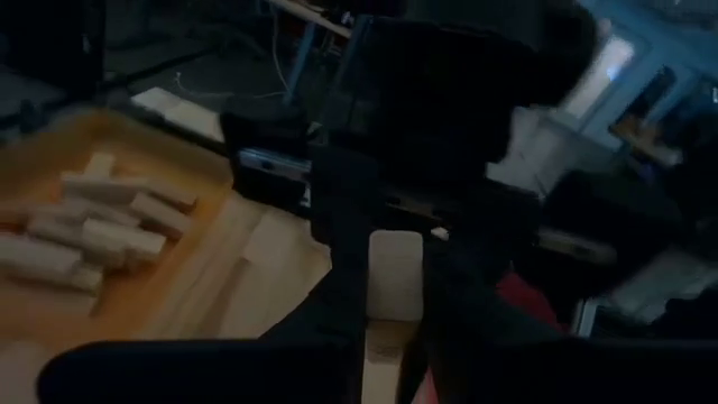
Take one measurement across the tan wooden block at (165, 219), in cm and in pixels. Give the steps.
True size ≈ 6.1 cm
Edge pixels: (134, 200), (186, 231)
Size in pixels = √((186 − 134)² + (231 − 200)²) = 61 px
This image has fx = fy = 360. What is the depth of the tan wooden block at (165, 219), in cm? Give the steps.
Distance = focal length × true size / size in pixels = 360 × 6.1 / 61 = 36.0 cm
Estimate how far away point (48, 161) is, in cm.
38.2
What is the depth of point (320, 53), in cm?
334.3
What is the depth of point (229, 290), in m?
0.391
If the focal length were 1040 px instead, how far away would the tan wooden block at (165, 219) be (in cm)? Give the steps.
Distance = focal length × true size / size in pixels = 1040 × 6.1 / 61 = 104.0 cm
